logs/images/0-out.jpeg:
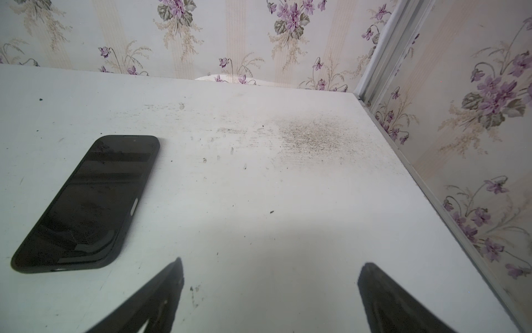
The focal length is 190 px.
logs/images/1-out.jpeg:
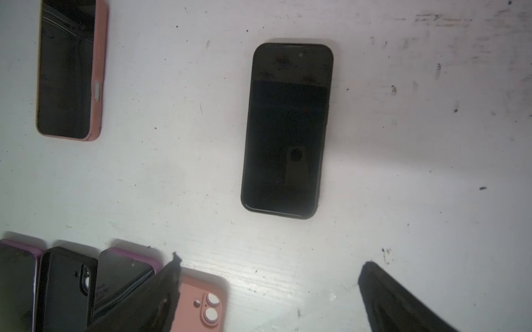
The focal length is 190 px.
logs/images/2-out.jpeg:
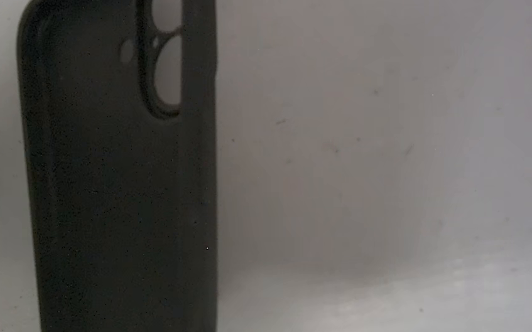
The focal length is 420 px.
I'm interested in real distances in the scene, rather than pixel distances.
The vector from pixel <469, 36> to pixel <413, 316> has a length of 70 millimetres.
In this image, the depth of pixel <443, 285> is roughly 124 millimetres.
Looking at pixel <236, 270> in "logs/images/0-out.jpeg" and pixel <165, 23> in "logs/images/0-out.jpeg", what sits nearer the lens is pixel <236, 270> in "logs/images/0-out.jpeg".
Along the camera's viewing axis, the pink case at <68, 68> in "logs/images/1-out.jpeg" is 203 millimetres out.
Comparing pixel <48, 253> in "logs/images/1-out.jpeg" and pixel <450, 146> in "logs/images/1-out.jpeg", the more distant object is pixel <48, 253> in "logs/images/1-out.jpeg".
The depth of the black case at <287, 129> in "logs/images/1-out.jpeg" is 179 millimetres.
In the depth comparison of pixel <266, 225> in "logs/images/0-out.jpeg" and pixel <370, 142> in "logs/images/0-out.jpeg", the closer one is pixel <266, 225> in "logs/images/0-out.jpeg".
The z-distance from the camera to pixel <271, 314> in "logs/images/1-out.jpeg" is 191 millimetres.
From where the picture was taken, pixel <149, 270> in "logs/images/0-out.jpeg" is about 161 millimetres away.
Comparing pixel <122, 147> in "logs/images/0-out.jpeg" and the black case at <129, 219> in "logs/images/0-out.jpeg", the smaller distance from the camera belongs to the black case at <129, 219> in "logs/images/0-out.jpeg".
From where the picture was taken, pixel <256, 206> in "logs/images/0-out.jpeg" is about 213 millimetres away.
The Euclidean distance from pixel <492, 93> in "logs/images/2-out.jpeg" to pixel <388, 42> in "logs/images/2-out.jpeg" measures 26 millimetres.
